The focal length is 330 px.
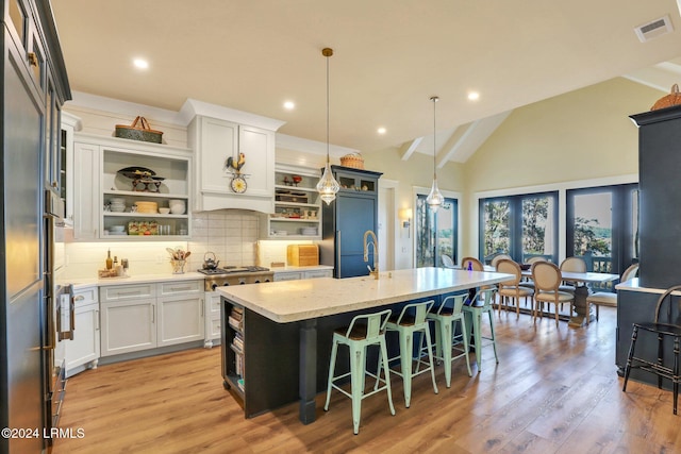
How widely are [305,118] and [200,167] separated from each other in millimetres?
1509

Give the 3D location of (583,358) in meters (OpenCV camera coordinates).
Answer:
(2.61, 1.42, 3.56)

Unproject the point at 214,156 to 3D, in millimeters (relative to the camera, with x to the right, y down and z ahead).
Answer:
(-1561, -870, 4113)

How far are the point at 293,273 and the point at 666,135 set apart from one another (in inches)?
165

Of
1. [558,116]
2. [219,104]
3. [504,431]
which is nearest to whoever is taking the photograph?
[504,431]

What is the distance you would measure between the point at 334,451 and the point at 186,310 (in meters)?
2.50

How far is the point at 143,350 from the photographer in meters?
3.57

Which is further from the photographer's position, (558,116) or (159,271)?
(558,116)

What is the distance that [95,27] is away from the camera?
2.50 m

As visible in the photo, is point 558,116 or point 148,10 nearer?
point 148,10

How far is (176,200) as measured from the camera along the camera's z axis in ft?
13.7

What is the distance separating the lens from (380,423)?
2.34 metres

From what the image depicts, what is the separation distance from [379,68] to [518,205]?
607cm

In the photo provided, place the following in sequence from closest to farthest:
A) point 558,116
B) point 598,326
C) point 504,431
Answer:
point 504,431, point 598,326, point 558,116

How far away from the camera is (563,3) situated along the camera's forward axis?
2.25 metres

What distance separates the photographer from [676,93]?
2918 mm

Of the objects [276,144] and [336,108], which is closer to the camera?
[336,108]

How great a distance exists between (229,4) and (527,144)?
723 centimetres

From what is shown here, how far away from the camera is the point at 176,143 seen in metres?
4.30

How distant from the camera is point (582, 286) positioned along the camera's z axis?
5215 mm

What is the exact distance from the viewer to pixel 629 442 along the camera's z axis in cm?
212

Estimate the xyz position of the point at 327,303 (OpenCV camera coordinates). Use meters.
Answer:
(-0.09, 0.50, 2.18)

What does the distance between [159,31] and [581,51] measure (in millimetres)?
3463
